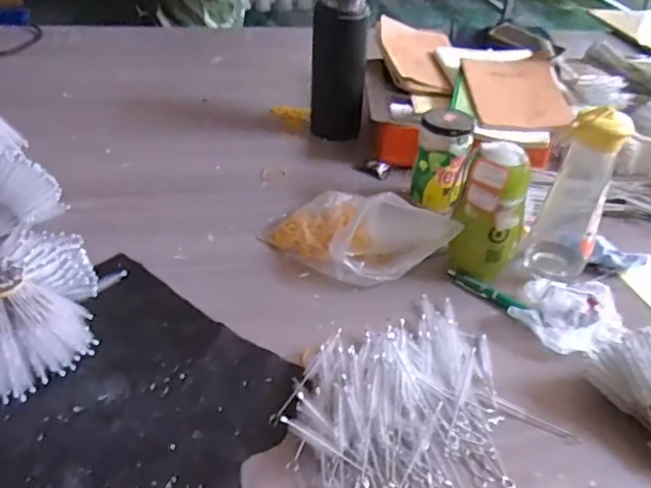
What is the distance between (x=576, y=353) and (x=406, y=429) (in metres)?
0.21

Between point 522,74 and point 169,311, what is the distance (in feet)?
2.07

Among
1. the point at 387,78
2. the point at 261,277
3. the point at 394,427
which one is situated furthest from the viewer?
the point at 387,78

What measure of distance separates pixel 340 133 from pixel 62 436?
1.871 feet

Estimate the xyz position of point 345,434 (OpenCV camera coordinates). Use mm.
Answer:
(16, 148, 446)

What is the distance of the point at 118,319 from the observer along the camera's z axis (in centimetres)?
57.7

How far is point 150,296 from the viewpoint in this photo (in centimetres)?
61.1

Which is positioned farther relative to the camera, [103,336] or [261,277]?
[261,277]

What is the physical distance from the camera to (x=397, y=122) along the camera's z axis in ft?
2.66

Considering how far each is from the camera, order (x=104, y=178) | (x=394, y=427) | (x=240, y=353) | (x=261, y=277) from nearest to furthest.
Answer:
(x=394, y=427) → (x=240, y=353) → (x=261, y=277) → (x=104, y=178)

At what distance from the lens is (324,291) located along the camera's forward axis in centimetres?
62.3

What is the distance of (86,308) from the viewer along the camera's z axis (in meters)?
0.58

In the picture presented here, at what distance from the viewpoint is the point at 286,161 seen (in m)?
0.82

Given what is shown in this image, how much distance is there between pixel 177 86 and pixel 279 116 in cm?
33.2

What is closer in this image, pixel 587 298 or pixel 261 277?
pixel 587 298

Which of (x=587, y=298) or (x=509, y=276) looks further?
(x=509, y=276)

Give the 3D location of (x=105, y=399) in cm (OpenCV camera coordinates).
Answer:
(-18.8, 13.4, 50.8)

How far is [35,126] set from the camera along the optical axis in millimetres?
840

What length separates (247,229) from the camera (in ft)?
2.31

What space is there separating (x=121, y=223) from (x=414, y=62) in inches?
20.28

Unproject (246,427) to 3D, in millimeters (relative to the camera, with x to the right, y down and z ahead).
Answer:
(-65, 153, 487)

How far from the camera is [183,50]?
1.17 metres

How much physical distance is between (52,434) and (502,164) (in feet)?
1.52
